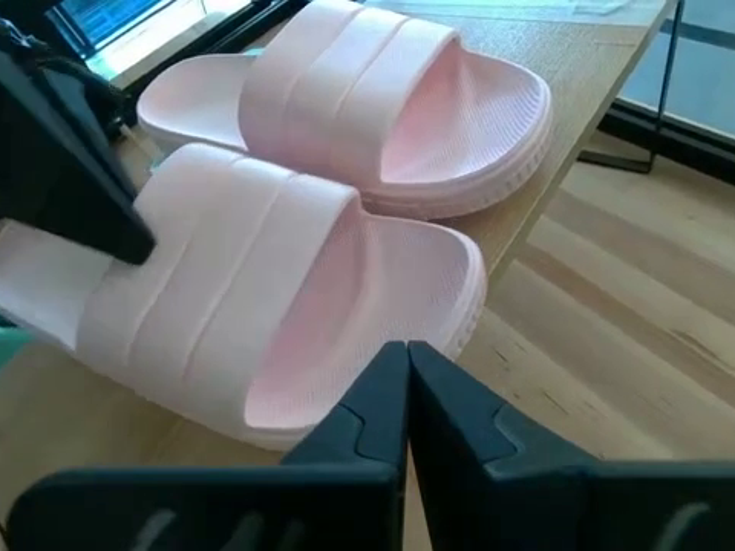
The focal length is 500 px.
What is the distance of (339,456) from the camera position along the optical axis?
6.0 centimetres

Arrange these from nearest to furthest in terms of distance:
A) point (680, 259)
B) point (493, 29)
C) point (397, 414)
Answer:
point (397, 414) < point (493, 29) < point (680, 259)

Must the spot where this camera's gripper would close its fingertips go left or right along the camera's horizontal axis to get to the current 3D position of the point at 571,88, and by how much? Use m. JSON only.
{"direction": "right", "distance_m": 0.088}

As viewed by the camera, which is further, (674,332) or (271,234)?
(674,332)

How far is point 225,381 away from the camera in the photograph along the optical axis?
14.1 centimetres

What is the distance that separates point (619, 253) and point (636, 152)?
99 mm

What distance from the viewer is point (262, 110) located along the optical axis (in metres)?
0.193

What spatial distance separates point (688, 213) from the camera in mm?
349

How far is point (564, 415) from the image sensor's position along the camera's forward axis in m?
0.296

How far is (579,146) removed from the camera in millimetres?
220

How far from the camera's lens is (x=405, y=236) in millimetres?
181

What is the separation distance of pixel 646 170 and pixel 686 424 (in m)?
0.196

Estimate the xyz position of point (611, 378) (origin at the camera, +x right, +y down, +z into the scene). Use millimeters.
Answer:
(148, 63, 300)

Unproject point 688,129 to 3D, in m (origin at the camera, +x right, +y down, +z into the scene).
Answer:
(0.240, -0.109, 0.370)

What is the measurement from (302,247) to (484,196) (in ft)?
0.278

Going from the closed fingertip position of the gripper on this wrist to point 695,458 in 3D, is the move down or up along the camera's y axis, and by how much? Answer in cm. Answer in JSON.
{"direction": "down", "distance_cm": 7.9}

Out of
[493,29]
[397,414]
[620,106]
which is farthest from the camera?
[620,106]

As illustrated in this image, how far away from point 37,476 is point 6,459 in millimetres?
23

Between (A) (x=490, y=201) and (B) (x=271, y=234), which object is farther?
(A) (x=490, y=201)

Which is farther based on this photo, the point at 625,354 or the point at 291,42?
the point at 625,354

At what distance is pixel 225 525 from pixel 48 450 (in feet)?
0.745

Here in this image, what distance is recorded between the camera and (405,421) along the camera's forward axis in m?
0.072

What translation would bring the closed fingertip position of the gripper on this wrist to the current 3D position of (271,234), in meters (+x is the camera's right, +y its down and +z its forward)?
(-0.039, -0.031, 0.044)

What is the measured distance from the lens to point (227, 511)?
0.036m

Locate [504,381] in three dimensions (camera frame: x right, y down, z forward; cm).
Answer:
(8.8, 6.8, 31.9)

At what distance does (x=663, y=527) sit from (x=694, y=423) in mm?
293

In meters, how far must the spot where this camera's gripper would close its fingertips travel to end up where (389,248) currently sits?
0.077
